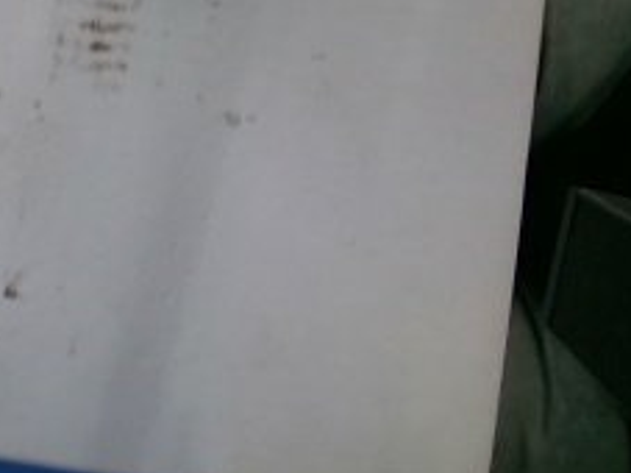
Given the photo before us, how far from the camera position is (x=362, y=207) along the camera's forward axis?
1.084 feet

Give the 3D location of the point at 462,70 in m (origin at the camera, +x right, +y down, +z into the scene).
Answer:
(0.080, -0.092, 0.347)

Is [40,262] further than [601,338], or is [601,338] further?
[40,262]

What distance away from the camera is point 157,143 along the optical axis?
30.7 centimetres

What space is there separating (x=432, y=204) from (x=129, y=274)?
0.165 meters

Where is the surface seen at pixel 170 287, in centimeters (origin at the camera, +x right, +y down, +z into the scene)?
(-7.5, 2.7, 30.6)

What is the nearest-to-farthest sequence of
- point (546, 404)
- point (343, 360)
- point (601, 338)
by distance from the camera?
point (601, 338) < point (343, 360) < point (546, 404)

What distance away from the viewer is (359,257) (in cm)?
32.9

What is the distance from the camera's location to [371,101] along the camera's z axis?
0.334 m

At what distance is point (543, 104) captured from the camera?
45.4cm

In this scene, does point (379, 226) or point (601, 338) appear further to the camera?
point (379, 226)

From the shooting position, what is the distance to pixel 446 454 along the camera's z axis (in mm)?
334

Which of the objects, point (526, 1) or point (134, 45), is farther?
point (526, 1)

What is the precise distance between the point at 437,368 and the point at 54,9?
27.8 cm

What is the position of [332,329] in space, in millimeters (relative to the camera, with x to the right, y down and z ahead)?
(7, 48, 323)

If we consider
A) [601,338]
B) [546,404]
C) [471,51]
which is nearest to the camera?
[601,338]

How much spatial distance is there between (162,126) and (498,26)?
0.644 feet

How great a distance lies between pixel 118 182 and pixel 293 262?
101mm

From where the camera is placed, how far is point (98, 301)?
29.7 cm

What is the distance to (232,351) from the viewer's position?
0.311 meters

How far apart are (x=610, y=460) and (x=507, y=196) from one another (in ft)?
0.691

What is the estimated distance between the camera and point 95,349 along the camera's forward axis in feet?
0.970
